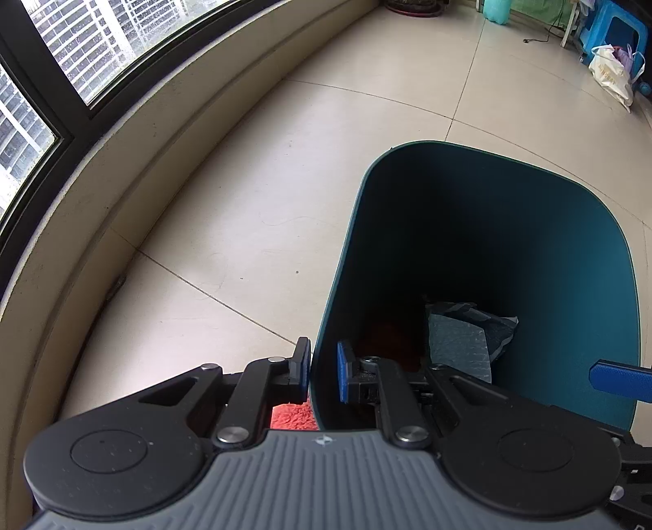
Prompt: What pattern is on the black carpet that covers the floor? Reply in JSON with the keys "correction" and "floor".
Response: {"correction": "The floor is not covered by a black carpet.", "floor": "shiny cream tiles"}

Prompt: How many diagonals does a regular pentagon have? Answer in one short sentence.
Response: A regular pentagon has five diagonals.

Prompt: Distance of the spot at (409,19) from the lens? Report lengths in centimetres. Tell me briefly.
Response: 84.8 cm from the camera.

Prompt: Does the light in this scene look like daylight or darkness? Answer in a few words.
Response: Daylight from the windows.

Prompt: please estimate depth for the red fluffy mat @ (291,415)
Report lengths in centimetres. Tell me briefly.
Response: Depth: 33.5 cm.

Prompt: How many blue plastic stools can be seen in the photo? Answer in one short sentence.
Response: There is one blue plastic stool.

